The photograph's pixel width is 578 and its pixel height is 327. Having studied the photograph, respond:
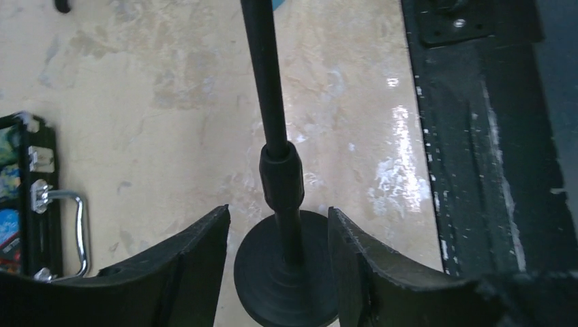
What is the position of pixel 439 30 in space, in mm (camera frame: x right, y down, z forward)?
(150, -138, 298)

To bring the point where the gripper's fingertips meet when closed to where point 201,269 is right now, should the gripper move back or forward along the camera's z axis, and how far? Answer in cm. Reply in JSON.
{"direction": "back", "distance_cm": 4.8}

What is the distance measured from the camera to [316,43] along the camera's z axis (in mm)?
330

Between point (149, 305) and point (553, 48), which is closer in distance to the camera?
point (149, 305)

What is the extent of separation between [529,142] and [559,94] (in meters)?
0.055

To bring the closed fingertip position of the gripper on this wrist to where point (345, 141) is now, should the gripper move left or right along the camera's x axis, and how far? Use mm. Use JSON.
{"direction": "right", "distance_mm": 62}

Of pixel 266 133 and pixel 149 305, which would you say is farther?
pixel 266 133

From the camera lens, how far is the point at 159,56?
0.358 metres

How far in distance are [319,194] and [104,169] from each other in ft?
0.841

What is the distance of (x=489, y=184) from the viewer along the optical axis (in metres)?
0.275

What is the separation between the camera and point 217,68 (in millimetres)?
344

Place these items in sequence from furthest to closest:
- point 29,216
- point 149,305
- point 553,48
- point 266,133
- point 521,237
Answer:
1. point 29,216
2. point 553,48
3. point 521,237
4. point 266,133
5. point 149,305

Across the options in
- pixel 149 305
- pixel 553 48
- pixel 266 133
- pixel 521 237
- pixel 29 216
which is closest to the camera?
pixel 149 305

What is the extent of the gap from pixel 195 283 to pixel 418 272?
0.220ft

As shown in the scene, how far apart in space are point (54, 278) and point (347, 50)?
0.393 metres

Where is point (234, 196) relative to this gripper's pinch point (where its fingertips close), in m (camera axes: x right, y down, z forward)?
(-0.056, 0.009, 0.168)

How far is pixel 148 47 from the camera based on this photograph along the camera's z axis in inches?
14.29

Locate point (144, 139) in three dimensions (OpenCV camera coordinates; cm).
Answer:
(-17.6, -3.1, 34.4)

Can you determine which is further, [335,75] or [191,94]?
[191,94]

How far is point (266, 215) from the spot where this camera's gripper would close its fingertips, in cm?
16.3

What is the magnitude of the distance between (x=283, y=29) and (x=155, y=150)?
20.4 centimetres

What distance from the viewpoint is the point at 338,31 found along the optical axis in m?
0.328

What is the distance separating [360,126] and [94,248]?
1.077 ft

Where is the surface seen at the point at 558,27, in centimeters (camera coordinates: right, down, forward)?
(25.9, -13.5, 28.4)

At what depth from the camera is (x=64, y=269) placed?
33.1cm

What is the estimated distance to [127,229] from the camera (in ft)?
1.081

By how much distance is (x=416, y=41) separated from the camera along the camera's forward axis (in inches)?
12.13
